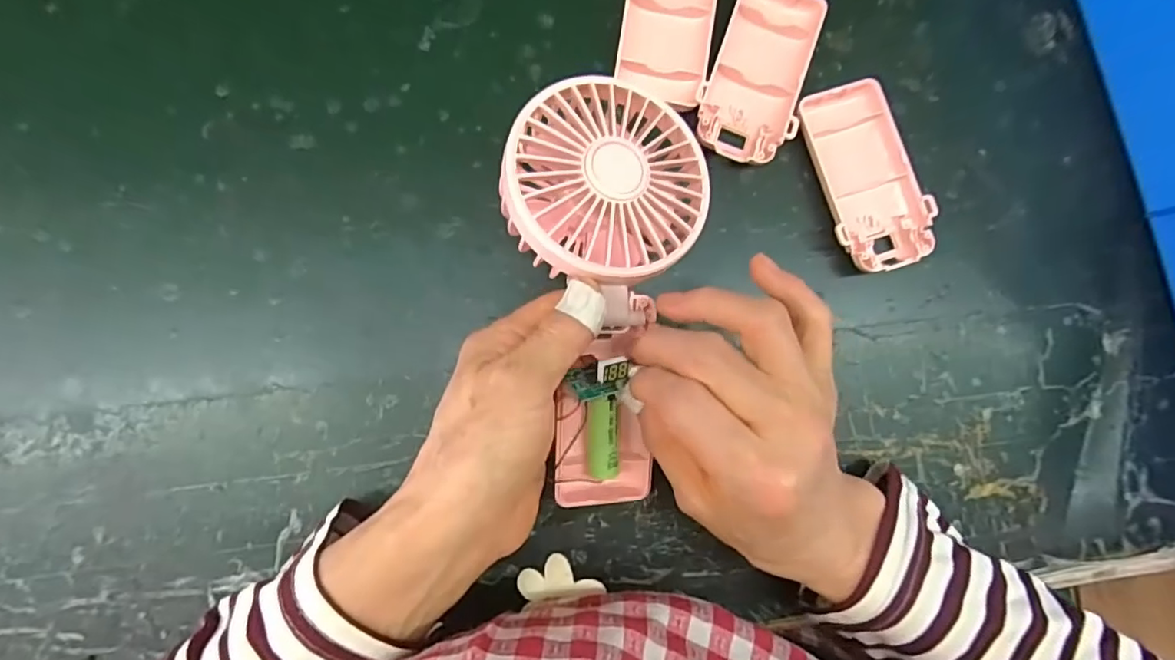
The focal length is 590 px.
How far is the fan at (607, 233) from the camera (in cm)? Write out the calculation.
Edges: (596, 76), (596, 506)
Actual size ≈ 18.3 cm
Size in pixels = 506 − 76 = 430 px
Depth = focal length × actual size / size in pixels = 590 × 18.3 / 430 = 25.1 cm
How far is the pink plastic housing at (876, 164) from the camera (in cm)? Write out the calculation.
Edges: (844, 84), (902, 266)
Actual size ≈ 9.8 cm
Size in pixels = √((902 − 844)² + (266 − 84)²) = 191 px
Depth = focal length × actual size / size in pixels = 590 × 9.8 / 191 = 30.3 cm
